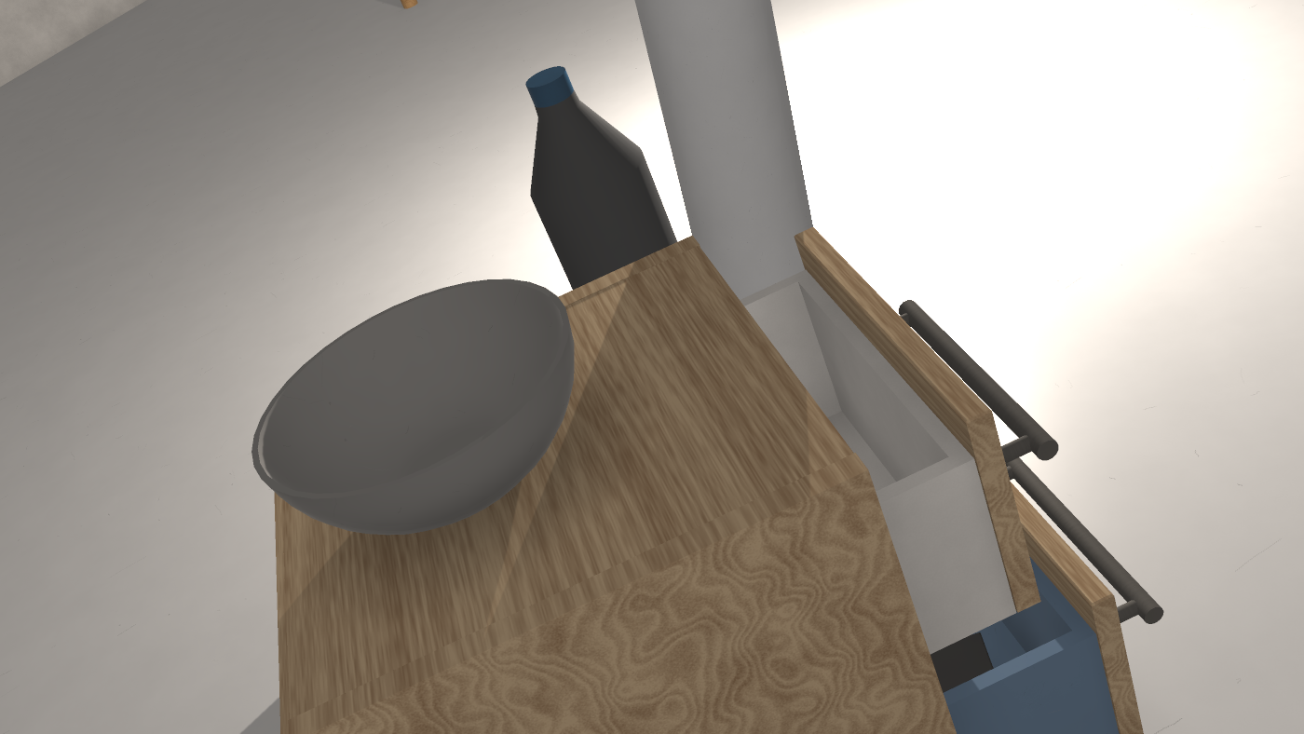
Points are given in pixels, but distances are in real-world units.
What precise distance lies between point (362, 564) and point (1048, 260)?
0.696 m

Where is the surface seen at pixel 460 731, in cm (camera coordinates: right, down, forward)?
(-7.6, 14.6, 52.1)

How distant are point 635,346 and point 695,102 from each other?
0.557 feet

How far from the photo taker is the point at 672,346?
63.4 centimetres

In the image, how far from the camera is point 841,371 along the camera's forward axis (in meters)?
0.708

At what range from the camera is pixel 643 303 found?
67.7 cm

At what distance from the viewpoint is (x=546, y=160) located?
0.922 meters

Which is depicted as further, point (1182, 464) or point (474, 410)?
point (1182, 464)

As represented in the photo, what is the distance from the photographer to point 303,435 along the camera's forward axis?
0.613 metres

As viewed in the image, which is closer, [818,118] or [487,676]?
[487,676]

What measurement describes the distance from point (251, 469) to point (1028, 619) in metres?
0.800

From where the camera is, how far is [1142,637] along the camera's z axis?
0.748 m

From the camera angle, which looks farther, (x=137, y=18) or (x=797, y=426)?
(x=137, y=18)

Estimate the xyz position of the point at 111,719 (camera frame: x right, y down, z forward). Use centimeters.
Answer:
(-42.1, 27.4, 101.6)

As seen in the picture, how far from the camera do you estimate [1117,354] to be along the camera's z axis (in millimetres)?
952

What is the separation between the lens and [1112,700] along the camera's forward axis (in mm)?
650

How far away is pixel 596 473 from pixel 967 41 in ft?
3.454
